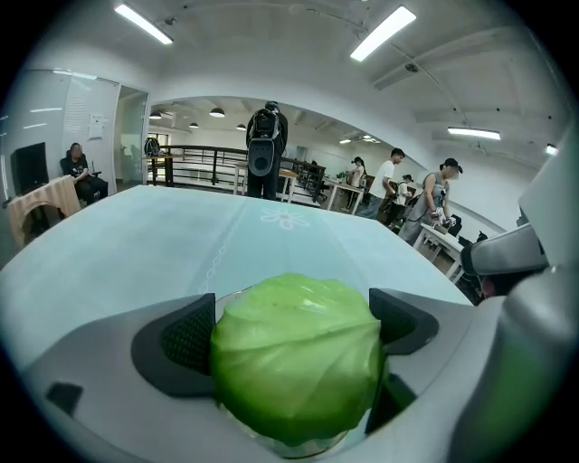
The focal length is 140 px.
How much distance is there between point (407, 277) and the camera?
27.1 cm

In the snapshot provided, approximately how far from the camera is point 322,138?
14.859 ft

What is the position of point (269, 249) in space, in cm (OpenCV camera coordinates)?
(-4.3, 3.8, 26.7)

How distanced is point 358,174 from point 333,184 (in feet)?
3.100

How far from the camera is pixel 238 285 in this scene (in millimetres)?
173

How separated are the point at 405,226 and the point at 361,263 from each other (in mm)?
1702

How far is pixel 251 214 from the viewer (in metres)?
0.387

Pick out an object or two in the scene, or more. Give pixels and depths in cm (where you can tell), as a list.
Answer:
- dish (300, 449)
- cabbage (298, 356)
- table (244, 244): 26.0 cm

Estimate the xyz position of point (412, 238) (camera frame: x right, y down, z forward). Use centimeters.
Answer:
(149.5, 10.3, 134.8)

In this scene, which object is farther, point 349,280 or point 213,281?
point 349,280

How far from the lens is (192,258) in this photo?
193mm

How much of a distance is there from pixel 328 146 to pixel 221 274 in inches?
226.06

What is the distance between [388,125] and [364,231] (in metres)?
3.681

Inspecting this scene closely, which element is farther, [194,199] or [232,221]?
[194,199]

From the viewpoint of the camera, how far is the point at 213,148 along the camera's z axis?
7.858 feet

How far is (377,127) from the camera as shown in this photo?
2.345 m

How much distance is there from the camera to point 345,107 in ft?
6.953
